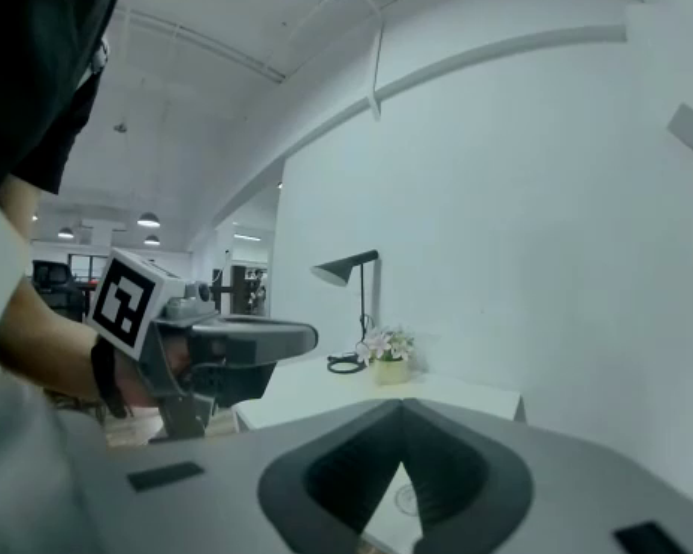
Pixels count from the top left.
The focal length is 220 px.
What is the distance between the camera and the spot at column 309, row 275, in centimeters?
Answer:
143.2 centimeters.
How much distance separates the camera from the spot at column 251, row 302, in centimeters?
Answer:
585.3 centimeters.
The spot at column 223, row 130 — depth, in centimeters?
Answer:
374.6 centimeters.
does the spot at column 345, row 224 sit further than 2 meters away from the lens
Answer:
No.
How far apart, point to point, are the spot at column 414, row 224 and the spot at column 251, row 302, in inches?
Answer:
226.3 inches.
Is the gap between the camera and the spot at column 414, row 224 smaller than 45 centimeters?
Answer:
No.
